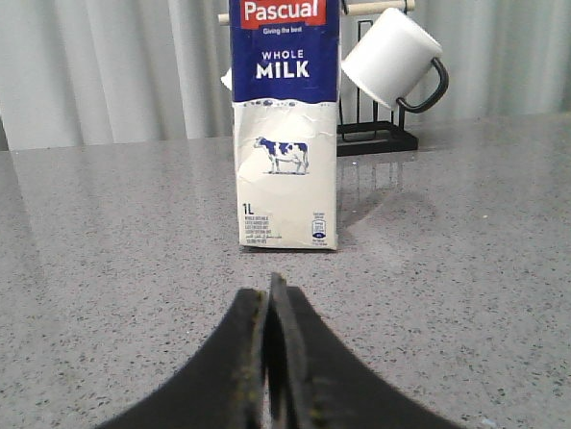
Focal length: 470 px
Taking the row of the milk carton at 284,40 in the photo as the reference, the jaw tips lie below it.
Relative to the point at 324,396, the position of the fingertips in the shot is higher.
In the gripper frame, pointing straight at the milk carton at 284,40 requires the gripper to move up.
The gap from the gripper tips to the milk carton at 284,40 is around 0.24 m.
